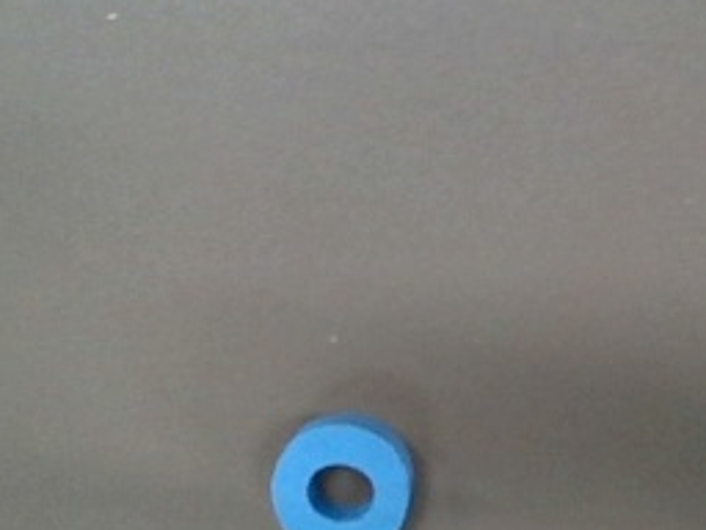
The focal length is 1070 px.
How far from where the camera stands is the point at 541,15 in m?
0.178

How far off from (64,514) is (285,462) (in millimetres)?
46

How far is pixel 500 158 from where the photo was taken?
0.601 feet

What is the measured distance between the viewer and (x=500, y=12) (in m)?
0.179

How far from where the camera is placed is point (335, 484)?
196 mm

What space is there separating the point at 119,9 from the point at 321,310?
64 millimetres

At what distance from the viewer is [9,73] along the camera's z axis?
195 millimetres

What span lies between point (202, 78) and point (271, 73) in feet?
0.041

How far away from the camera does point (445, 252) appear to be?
0.187m

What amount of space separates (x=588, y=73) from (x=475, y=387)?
0.059m

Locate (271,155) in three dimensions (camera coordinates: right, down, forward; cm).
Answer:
(-1.4, -1.9, 19.0)

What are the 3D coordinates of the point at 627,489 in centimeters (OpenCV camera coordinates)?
(4.9, 4.0, 18.8)

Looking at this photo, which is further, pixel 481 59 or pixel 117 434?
pixel 117 434

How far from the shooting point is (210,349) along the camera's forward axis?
197mm

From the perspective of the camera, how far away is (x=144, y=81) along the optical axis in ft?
0.627

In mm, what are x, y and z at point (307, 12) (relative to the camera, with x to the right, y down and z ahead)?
(-8, -44, 185)

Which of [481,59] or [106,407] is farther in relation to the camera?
[106,407]

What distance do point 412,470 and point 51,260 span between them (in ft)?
0.248

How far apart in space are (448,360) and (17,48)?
95mm

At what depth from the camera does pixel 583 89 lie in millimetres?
179
